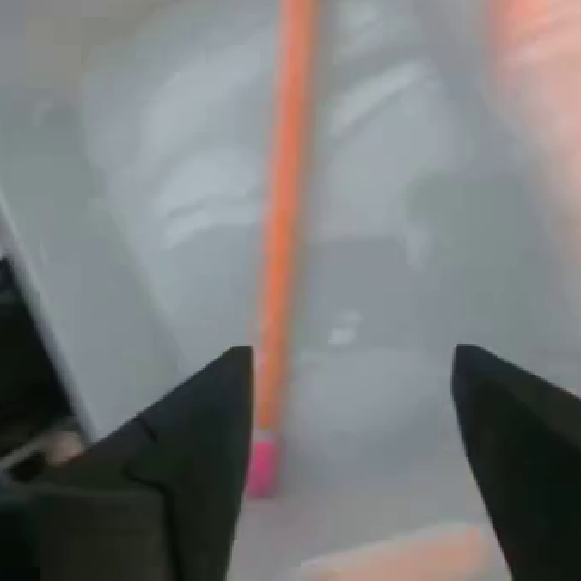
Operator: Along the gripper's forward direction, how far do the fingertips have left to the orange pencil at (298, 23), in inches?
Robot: Approx. 4.2 in.
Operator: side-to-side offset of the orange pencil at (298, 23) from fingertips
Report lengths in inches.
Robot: 0.5 in left.
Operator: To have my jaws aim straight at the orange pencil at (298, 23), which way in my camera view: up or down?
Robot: Up.
